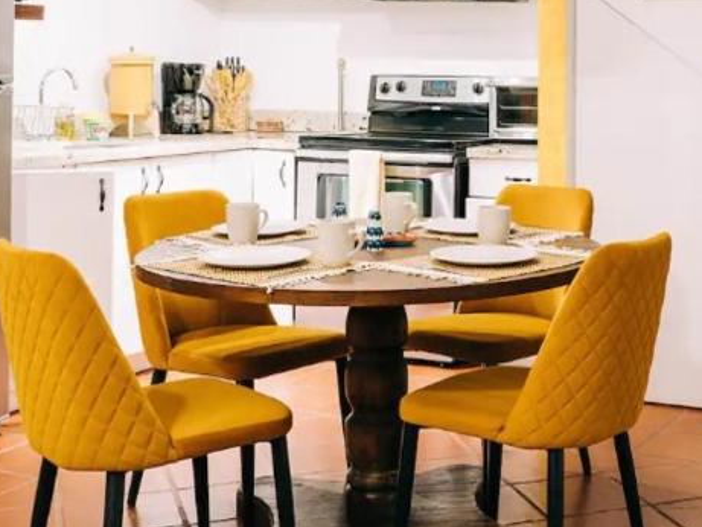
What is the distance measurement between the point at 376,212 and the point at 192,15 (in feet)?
11.5

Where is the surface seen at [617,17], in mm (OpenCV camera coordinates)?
(1048, -969, 5076)

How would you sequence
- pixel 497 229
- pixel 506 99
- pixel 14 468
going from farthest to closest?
pixel 506 99
pixel 14 468
pixel 497 229

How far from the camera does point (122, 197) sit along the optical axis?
5.57 metres

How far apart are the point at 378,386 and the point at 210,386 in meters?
0.49

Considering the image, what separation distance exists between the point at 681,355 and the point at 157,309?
2181mm

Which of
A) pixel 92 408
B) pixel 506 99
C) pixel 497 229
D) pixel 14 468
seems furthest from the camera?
pixel 506 99

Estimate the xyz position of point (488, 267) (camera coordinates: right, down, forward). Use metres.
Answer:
(0.34, 0.01, 3.26)

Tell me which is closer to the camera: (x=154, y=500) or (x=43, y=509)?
(x=43, y=509)

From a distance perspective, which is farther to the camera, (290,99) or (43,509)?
(290,99)

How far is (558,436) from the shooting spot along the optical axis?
10.1 ft

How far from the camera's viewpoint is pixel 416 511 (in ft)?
12.3

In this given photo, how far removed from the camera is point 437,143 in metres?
5.71

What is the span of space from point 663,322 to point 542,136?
0.88m

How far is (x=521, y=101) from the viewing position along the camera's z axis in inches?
229

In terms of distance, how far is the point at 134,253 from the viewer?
4.03 meters

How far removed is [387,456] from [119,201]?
225cm

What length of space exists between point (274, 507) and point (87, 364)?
1147 millimetres

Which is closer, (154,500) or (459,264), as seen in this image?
(459,264)

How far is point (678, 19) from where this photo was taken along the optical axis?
16.2 feet

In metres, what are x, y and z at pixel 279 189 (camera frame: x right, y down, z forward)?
(-0.33, -0.35, 6.28)

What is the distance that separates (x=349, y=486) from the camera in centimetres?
372

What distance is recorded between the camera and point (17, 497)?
4.21 metres
